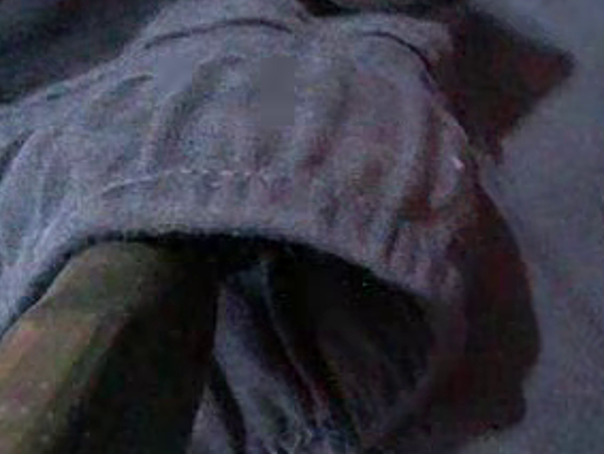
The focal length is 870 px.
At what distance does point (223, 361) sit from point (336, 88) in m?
0.035

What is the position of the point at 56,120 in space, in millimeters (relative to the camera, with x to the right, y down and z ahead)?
(-30, -13, 117)

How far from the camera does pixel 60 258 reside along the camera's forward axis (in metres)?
0.089

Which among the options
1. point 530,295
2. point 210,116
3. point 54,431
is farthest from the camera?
point 530,295

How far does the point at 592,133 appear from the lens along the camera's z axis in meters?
0.137

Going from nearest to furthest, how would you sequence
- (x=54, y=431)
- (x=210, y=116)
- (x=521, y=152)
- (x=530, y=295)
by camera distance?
(x=54, y=431), (x=210, y=116), (x=530, y=295), (x=521, y=152)

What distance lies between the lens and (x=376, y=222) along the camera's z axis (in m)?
0.089

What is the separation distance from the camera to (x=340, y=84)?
0.334 ft

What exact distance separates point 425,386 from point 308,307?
0.016 meters

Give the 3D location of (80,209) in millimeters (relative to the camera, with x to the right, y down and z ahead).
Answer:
(-21, -2, 90)

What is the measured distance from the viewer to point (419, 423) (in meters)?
0.109

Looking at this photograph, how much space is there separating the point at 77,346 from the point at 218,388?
0.122ft

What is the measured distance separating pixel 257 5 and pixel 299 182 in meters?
0.043

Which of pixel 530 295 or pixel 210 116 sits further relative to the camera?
pixel 530 295

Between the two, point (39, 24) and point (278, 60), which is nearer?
point (278, 60)

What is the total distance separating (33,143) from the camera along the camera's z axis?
0.376 ft

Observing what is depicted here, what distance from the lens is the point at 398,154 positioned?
0.095m

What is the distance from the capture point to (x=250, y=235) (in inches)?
3.52

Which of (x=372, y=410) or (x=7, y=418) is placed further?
(x=372, y=410)

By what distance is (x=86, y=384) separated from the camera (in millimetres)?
70

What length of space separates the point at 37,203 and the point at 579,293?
0.070 m

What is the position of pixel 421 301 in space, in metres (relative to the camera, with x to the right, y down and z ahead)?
(0.013, 0.008, 0.093)

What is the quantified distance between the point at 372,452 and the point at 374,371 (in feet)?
0.045
